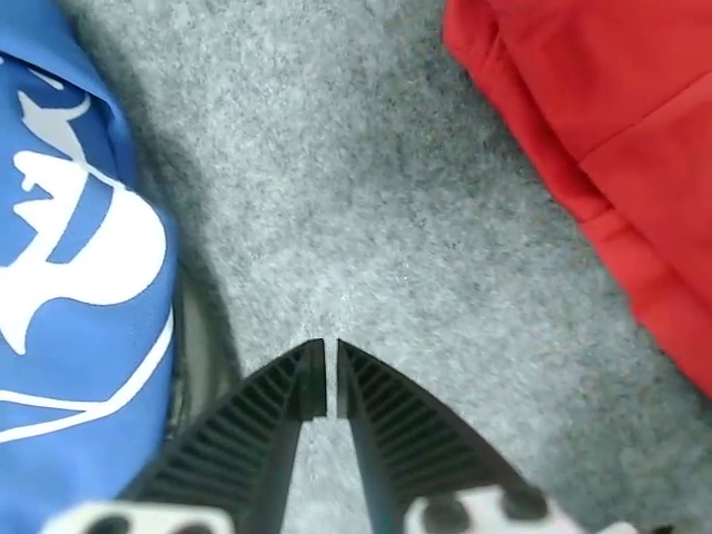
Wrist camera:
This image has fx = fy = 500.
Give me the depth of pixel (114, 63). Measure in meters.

0.183 m.

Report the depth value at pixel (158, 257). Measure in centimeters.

16.6 cm.

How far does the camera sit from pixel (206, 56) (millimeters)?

178 mm.

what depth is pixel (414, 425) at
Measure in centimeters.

9.8 cm.

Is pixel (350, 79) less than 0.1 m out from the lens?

No.

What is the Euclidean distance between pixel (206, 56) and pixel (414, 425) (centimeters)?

14.7 cm.

